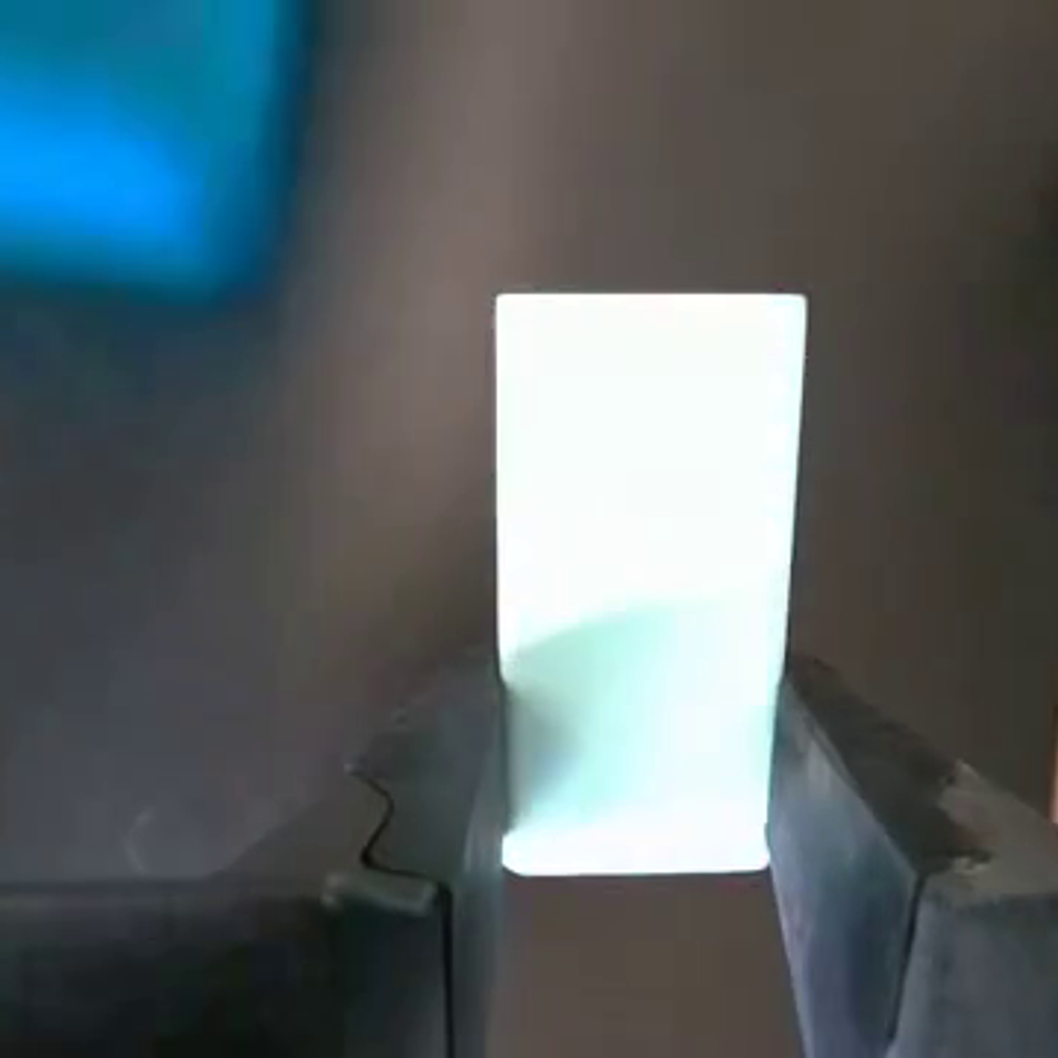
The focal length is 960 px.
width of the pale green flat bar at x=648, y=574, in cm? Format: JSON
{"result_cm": 2.8}
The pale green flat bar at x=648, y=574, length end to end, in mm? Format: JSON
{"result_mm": 57}
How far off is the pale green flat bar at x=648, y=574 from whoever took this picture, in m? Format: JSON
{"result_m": 0.092}
